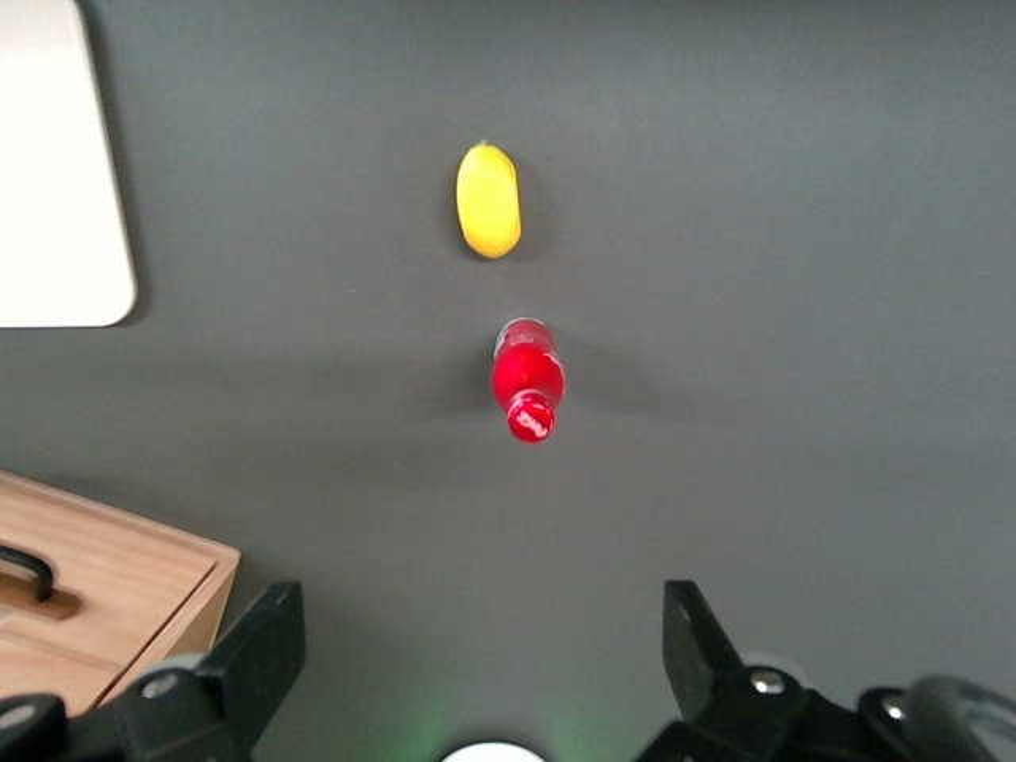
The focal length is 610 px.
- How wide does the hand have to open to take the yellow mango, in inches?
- 1.7 in
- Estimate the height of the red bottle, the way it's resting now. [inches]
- 7.3 in
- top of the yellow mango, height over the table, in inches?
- 1.9 in
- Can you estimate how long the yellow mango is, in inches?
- 3.3 in
